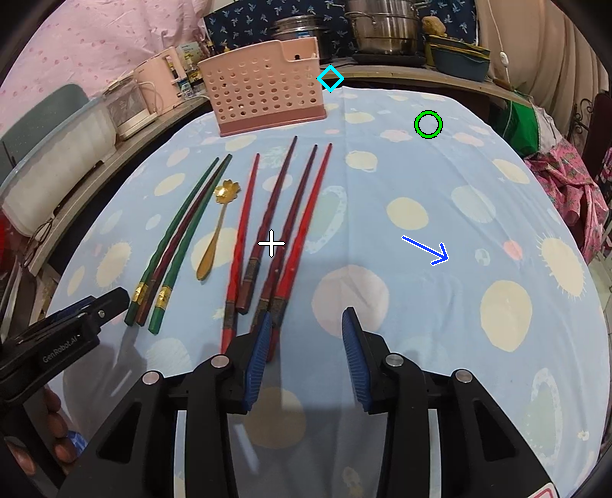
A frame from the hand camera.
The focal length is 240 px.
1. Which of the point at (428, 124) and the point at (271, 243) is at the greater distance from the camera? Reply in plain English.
The point at (428, 124) is the farther one.
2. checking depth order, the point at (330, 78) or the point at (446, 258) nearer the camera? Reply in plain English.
The point at (446, 258) is closer.
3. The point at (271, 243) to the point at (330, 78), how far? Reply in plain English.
It's about 659 millimeters.
